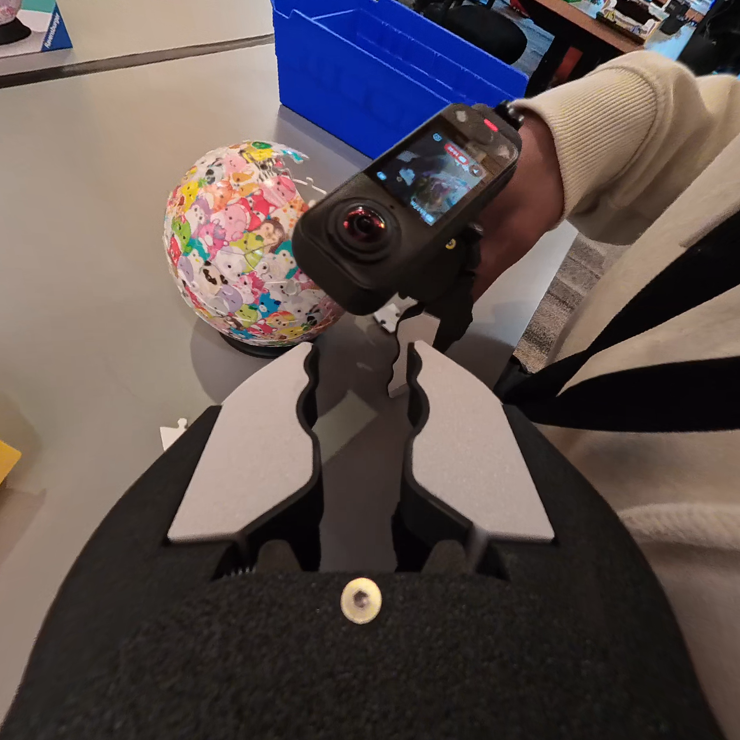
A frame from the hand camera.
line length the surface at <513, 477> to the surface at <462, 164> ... 12.6 cm
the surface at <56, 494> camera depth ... 19.0 cm
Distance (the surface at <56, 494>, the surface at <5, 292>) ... 16.1 cm
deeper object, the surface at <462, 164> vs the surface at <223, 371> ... the surface at <223, 371>
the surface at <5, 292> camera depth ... 23.9 cm
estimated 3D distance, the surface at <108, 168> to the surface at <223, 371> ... 25.3 cm
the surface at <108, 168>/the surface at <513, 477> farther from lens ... the surface at <108, 168>
